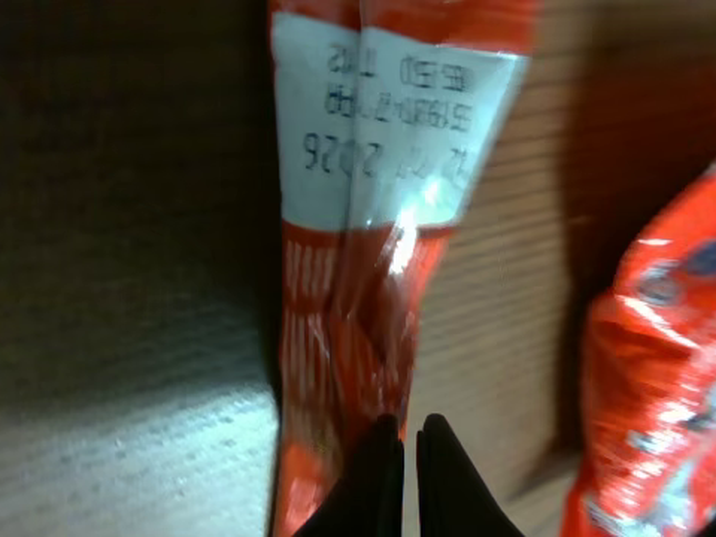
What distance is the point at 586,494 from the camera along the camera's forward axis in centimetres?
13.2

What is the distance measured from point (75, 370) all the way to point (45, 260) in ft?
0.06

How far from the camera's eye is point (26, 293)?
66 mm

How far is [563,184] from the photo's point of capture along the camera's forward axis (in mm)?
96

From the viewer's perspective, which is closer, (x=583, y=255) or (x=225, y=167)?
(x=225, y=167)

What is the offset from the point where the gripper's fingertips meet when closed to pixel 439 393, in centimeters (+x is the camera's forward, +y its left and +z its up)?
(1.8, -1.1, 0.5)

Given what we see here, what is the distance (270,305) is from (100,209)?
0.095 ft

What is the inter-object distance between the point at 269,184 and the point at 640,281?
0.214ft

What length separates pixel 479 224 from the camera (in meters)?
0.09

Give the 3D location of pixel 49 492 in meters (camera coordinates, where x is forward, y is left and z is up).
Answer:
(0.081, 0.049, -0.036)

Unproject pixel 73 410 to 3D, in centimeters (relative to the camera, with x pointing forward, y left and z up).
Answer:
(7.6, 4.2, -2.1)

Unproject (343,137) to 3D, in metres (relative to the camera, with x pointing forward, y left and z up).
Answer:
(0.070, 0.002, 0.019)

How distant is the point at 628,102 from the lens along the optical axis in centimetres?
9.3

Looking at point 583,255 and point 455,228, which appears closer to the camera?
point 455,228

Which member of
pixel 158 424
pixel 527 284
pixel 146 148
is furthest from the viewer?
pixel 527 284

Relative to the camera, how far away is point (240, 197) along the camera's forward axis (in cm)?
7.1

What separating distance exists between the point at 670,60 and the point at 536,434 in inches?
4.30

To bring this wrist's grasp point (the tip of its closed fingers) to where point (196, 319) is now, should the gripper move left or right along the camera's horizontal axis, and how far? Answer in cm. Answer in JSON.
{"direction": "left", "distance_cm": 3.3}

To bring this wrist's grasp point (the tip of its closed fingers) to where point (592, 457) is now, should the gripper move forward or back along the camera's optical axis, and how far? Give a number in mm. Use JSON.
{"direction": "forward", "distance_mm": 25}

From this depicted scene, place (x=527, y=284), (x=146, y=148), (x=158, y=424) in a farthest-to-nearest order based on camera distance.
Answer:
(x=527, y=284) > (x=158, y=424) > (x=146, y=148)

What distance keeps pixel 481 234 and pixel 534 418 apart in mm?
76

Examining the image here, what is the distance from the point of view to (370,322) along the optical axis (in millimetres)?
84

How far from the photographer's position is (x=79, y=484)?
0.08 meters

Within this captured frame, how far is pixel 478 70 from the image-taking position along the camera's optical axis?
7.2 centimetres

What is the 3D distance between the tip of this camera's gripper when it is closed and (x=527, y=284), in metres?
0.04

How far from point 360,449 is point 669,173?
0.317 ft

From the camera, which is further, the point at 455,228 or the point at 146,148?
the point at 455,228
